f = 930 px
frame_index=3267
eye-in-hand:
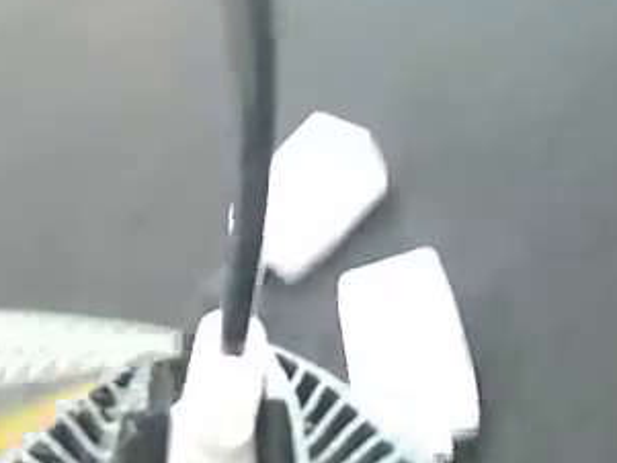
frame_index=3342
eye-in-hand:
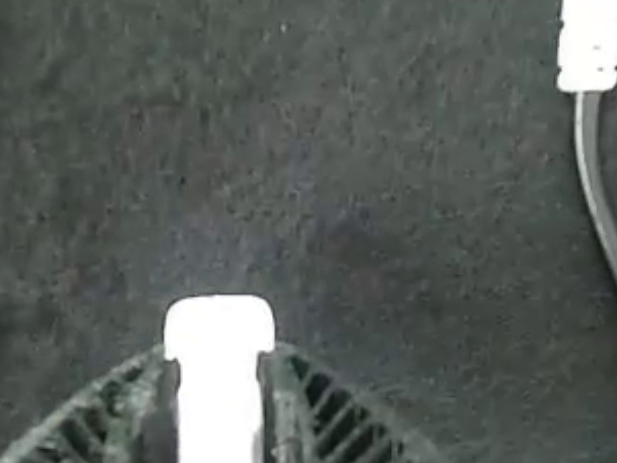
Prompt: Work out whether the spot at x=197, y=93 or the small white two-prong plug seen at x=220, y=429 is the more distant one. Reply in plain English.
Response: Depth comparison of the spot at x=197, y=93 and the small white two-prong plug seen at x=220, y=429: the farther is the spot at x=197, y=93.

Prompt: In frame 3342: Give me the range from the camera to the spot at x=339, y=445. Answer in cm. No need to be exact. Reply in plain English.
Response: From where the picture was taken, the spot at x=339, y=445 is about 11 centimeters away.

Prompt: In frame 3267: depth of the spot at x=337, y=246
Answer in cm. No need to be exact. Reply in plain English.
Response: Measured from the camera, the spot at x=337, y=246 is 31 centimeters away.

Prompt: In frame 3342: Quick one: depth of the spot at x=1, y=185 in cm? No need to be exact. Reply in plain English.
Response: From where the picture was taken, the spot at x=1, y=185 is about 16 centimeters away.

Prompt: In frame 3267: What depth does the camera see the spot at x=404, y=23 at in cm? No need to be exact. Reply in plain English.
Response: From where the picture was taken, the spot at x=404, y=23 is about 39 centimeters away.

